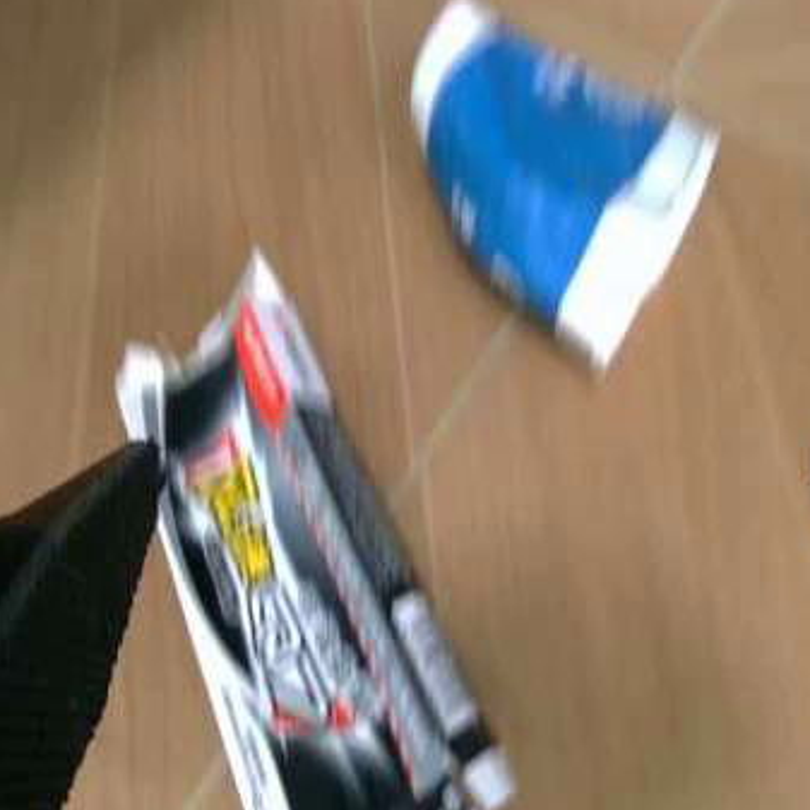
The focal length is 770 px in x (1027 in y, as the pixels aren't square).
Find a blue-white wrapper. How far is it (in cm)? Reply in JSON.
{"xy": [556, 169], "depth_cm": 31.0}
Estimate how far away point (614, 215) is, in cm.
30.1
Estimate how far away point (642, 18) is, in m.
0.415
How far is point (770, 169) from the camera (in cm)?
36.9
